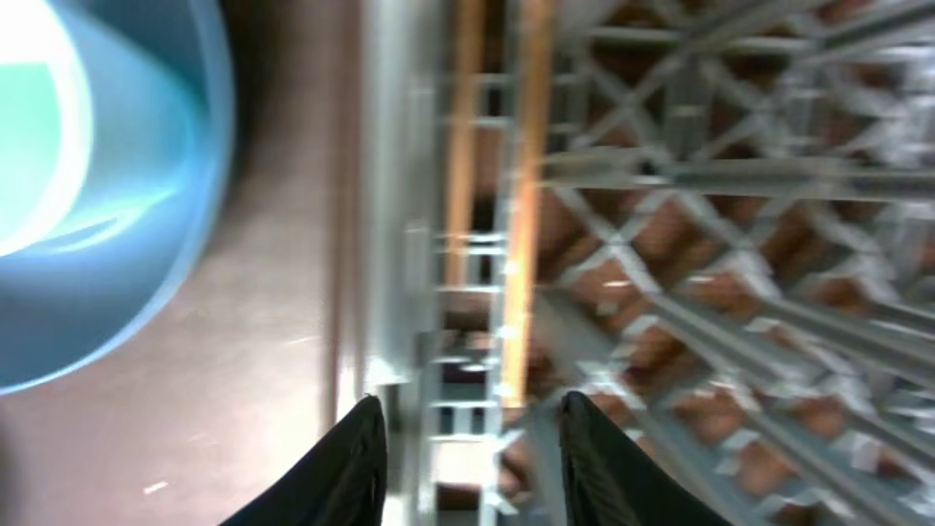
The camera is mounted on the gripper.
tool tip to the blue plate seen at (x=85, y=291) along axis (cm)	9.7
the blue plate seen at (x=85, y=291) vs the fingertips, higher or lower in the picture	higher
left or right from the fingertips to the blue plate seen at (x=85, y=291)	left
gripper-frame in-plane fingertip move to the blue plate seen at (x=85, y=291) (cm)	left by 15.5 / down by 2.0
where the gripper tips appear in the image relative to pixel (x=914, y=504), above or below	above
